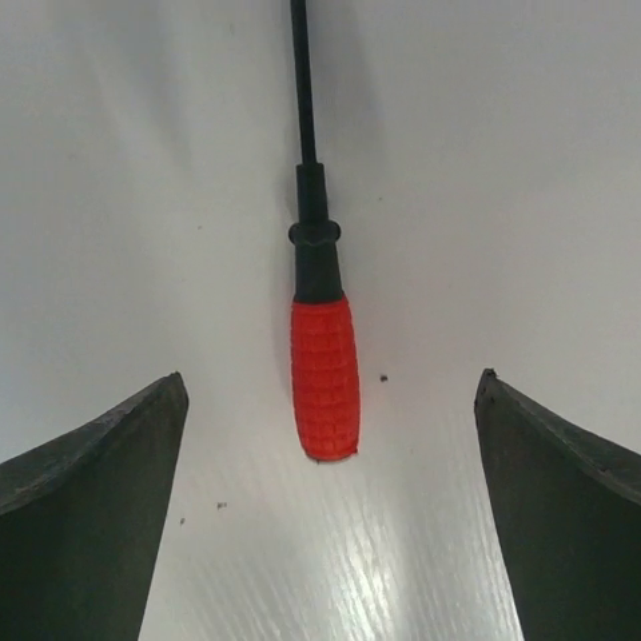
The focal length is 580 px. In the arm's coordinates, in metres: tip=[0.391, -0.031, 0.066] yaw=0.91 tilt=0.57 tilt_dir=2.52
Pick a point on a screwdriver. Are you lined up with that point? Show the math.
Screwdriver: pixel (325, 359)
Spot straight below the gripper: (333, 337)
Gap right in the picture ≈ -0.003 m
Gap up in the picture ≈ -0.007 m
Picture right, in the arm's axes = (cos(yaw), sin(yaw)) = (cos(0.91), sin(0.91)) = (0.614, 0.790)
Picture up, in the arm's axes = (-sin(yaw), cos(yaw)) = (-0.790, 0.614)
Move = gap right * picture right + gap up * picture up = -0.003 * (0.614, 0.790) + (-0.007) * (-0.790, 0.614) = (0.004, -0.007) m
Goal = tip + move = (0.391, -0.031) + (0.004, -0.007) = (0.395, -0.038) m
Distance to move = sqrt(0.004^2 + (-0.007)^2) = 0.008 m
Lined up (within 0.02 m)? 0.008 < 0.02, so yes
